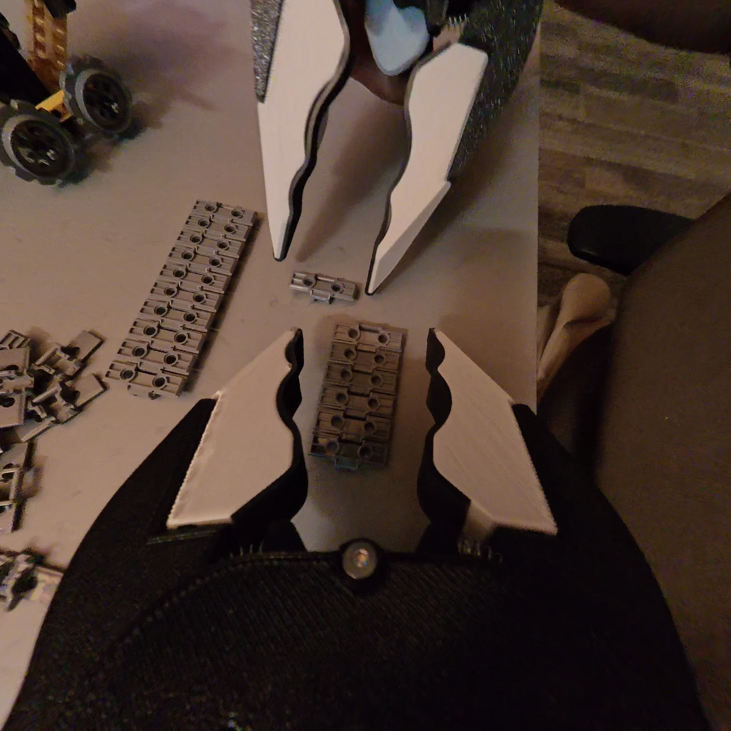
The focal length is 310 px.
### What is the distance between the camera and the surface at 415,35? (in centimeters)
12.5

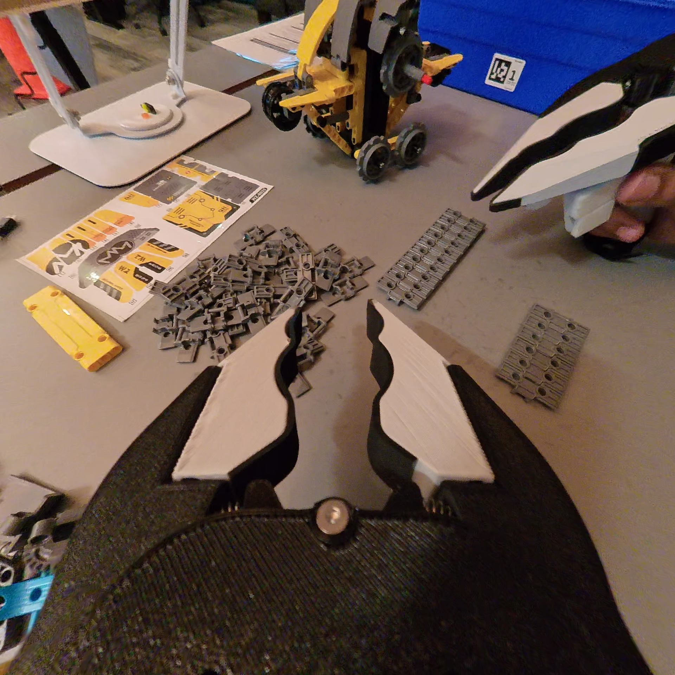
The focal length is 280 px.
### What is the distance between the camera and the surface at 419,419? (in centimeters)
7.6

